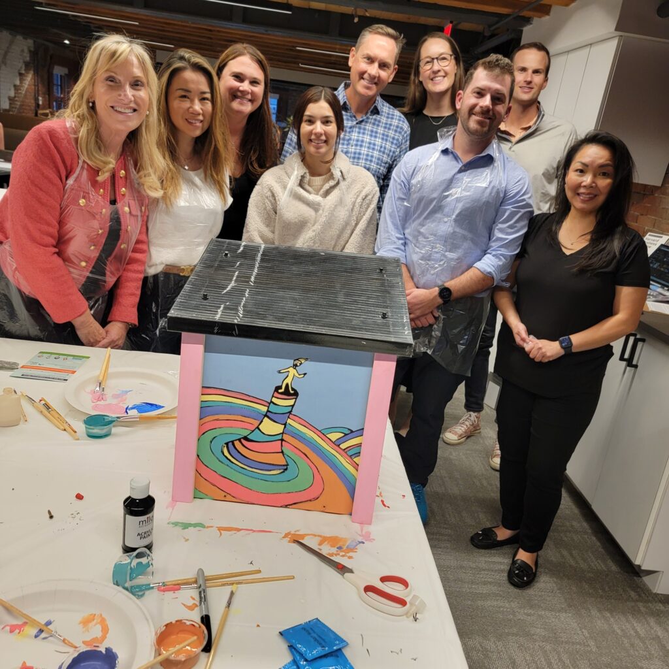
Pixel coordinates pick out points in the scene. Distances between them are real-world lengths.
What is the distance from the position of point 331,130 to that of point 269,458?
4.19ft

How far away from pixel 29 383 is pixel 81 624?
752mm

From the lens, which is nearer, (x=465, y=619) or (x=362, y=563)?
(x=362, y=563)

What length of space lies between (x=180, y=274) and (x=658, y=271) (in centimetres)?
237

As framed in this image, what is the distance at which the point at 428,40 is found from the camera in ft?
7.83

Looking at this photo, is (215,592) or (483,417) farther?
(483,417)

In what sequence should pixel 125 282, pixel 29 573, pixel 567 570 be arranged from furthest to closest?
1. pixel 567 570
2. pixel 125 282
3. pixel 29 573

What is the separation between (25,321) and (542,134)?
211 centimetres

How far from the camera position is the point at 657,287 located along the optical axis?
108 inches

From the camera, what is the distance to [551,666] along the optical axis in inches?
66.0

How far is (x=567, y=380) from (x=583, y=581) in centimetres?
83

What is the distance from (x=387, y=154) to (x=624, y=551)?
5.73ft

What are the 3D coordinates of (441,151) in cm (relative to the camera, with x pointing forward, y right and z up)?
(185, 35, 59)

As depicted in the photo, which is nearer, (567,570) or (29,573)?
(29,573)

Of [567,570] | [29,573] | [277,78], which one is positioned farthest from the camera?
[277,78]

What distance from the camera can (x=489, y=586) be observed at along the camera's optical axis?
198cm

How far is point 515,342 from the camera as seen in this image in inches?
73.3

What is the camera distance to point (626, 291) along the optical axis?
1.65m

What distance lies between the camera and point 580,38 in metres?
3.83

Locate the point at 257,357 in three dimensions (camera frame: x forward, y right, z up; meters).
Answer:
(0.95, -0.13, -0.04)

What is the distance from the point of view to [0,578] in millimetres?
812

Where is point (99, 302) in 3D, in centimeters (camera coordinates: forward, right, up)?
(172, -71, 10)

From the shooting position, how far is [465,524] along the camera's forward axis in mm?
2312
